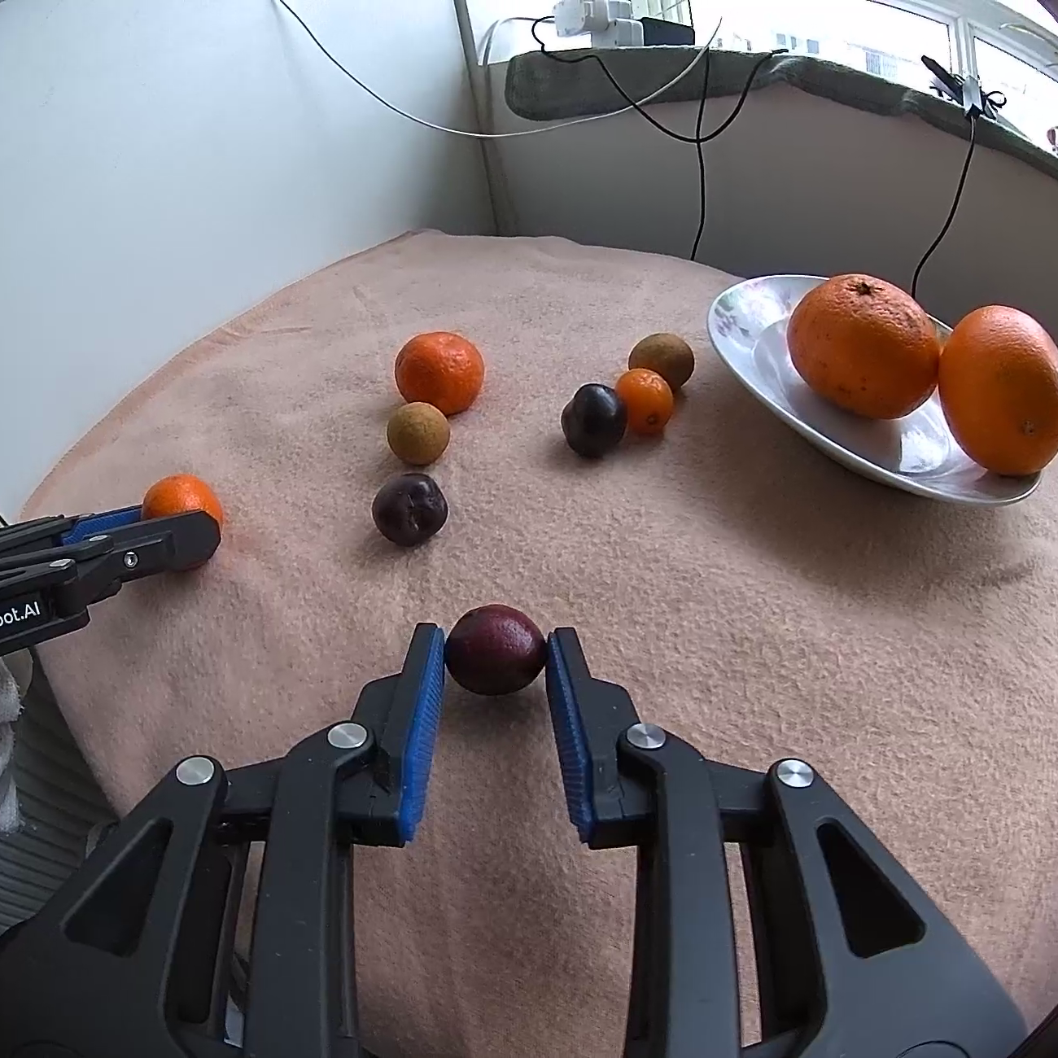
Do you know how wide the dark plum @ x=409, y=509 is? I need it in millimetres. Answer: 25 mm
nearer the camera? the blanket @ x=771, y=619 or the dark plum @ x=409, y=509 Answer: the blanket
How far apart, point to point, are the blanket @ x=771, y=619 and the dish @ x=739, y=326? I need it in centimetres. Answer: 14.6 cm
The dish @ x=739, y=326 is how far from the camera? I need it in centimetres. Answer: 20.3 cm
